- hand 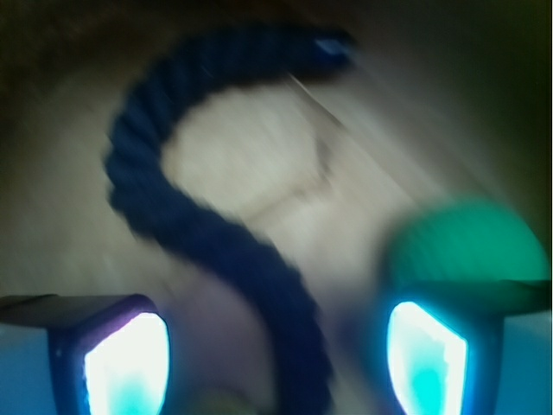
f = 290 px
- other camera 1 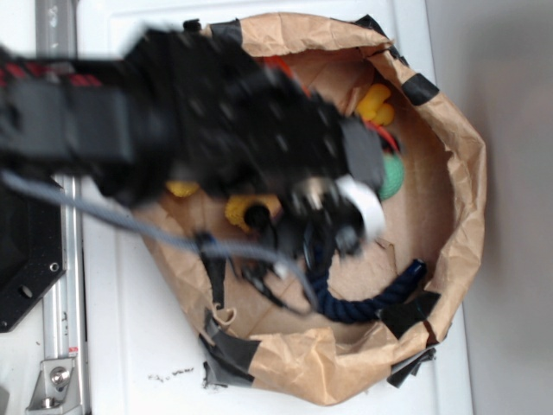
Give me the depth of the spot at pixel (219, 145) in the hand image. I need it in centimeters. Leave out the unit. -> 11.0
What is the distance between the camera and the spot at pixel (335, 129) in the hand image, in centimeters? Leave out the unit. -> 11.3
